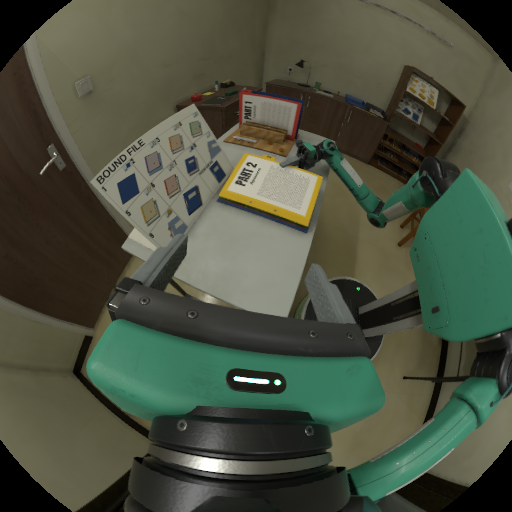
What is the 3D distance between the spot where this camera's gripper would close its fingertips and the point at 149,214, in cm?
39.1

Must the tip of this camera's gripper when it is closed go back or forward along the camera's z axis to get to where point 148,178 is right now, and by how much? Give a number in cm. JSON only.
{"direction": "forward", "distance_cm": 24.3}

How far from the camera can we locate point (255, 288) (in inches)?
18.84

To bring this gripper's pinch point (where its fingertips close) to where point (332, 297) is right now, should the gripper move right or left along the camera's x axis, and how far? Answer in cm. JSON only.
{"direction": "right", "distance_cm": 6.0}

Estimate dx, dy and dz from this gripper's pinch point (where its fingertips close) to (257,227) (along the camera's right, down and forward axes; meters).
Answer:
(0.010, -0.088, 0.398)

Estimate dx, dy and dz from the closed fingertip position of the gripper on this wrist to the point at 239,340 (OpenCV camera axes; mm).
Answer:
(0, 28, -101)

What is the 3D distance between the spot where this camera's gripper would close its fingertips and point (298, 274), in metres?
0.36

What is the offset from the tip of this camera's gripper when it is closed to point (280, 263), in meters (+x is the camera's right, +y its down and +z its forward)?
(0.073, 0.018, 0.349)

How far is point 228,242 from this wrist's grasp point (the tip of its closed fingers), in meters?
0.38

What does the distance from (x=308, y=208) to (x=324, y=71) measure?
2.58 metres

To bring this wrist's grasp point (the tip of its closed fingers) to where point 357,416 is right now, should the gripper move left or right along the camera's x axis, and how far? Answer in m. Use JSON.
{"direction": "right", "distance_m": 0.042}

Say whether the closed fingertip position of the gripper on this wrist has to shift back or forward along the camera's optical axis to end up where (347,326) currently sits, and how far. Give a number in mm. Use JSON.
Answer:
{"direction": "back", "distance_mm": 83}

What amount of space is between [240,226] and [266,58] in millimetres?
2851

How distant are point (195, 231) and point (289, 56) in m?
2.82

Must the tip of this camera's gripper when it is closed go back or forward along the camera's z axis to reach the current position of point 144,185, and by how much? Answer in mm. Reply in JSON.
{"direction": "forward", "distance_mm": 237}

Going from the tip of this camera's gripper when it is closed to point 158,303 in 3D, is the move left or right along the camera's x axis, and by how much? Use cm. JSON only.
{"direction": "left", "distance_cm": 3.3}

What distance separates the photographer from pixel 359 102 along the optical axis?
1674 millimetres

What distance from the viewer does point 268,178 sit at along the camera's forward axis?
59.2cm

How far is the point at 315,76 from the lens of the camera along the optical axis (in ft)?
5.39

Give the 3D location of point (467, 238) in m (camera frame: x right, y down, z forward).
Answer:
(0.422, -0.035, 0.206)
